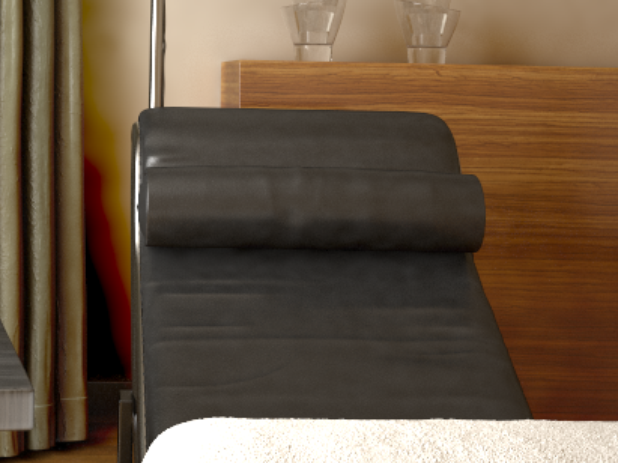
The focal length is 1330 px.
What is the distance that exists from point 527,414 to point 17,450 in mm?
1349

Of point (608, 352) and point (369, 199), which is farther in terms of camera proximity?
point (608, 352)

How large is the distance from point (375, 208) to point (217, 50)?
4.10 ft

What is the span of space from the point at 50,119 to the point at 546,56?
1.31 metres

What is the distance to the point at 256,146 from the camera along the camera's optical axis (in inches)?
92.3

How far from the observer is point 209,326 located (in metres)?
2.11

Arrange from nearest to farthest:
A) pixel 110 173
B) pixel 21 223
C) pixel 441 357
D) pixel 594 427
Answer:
pixel 594 427 < pixel 441 357 < pixel 21 223 < pixel 110 173

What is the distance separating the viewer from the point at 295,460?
1.26 meters

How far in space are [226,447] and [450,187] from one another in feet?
3.45

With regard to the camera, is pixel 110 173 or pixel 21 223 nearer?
pixel 21 223

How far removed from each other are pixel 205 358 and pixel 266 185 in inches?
12.2

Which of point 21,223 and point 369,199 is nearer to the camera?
point 369,199

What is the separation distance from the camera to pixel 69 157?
307 cm

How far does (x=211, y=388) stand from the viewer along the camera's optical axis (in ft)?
6.56

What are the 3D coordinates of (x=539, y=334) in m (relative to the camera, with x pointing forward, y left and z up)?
(3.09, -0.50, -0.22)

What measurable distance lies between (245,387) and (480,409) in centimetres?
34

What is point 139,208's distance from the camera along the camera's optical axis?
219cm

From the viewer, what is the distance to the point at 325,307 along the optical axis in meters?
2.18

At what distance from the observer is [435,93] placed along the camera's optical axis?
2991 mm

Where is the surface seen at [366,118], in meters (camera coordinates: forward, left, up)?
(2.45, -0.10, 0.21)

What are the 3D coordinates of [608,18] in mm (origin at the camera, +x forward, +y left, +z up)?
(3493, -769, 550)

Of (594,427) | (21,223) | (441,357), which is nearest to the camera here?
(594,427)

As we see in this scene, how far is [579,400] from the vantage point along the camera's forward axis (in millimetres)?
3116
